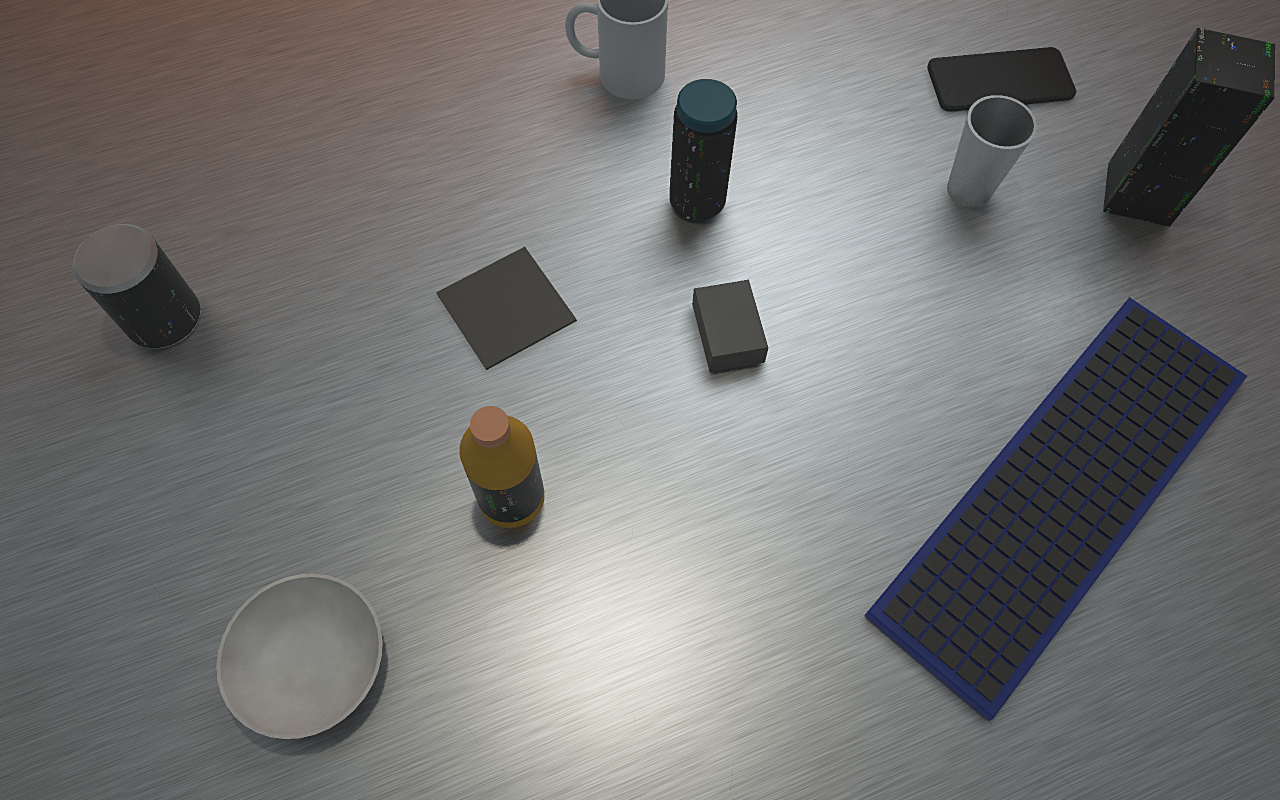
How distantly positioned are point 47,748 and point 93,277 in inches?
15.72

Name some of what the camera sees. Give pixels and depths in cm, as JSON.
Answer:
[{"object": "mug", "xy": [626, 44], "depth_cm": 105.6}, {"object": "box", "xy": [1190, 125], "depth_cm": 93.7}]

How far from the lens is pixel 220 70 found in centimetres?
114.2

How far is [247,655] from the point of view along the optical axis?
2.769ft

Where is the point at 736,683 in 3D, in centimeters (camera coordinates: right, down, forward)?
(8.2, 23.9, 85.1)

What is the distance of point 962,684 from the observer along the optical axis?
2.751ft

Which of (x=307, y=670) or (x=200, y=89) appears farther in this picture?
(x=200, y=89)

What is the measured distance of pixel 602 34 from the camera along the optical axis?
1.067 meters

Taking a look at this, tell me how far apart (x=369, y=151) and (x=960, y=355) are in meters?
0.657

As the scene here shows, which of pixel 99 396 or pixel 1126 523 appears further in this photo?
pixel 99 396

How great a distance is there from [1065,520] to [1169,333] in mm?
236

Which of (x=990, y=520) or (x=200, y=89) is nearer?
(x=990, y=520)

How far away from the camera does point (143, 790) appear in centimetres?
81.0

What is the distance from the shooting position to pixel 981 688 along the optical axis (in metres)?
0.834

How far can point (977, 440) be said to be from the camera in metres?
0.951

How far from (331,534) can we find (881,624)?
491mm

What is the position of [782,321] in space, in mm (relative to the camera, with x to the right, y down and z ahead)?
(142, -78, 1005)

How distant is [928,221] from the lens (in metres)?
1.060
